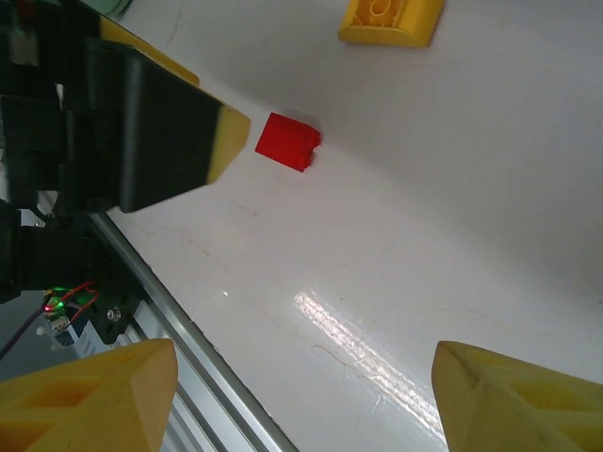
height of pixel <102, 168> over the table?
Roughly 146 millimeters.
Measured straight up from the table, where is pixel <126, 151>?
Roughly 146 millimeters.
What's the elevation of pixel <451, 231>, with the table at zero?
Roughly 0 millimeters.
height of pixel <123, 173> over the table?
Roughly 143 millimeters.
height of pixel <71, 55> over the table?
Roughly 154 millimeters.
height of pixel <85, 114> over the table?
Roughly 159 millimeters.
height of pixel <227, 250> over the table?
Roughly 0 millimeters.
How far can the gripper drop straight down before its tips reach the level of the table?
Roughly 139 millimeters.
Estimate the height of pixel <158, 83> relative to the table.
Roughly 147 millimeters.
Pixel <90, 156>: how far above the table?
Roughly 152 millimeters.
